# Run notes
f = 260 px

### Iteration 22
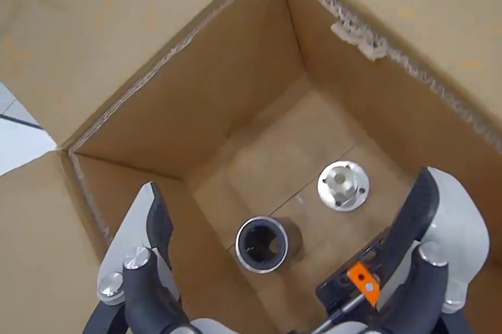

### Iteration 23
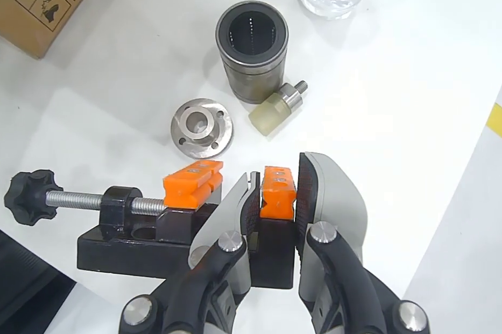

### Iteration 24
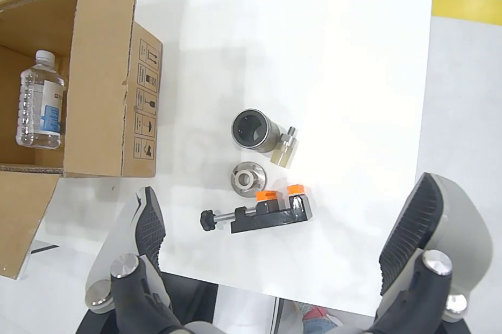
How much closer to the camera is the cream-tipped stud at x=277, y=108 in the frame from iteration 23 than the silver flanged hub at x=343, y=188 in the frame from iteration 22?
5.6 cm
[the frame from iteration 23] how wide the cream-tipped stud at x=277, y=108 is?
approx. 2.5 cm
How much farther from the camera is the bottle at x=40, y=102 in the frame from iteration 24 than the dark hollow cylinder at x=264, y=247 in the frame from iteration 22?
19.5 cm
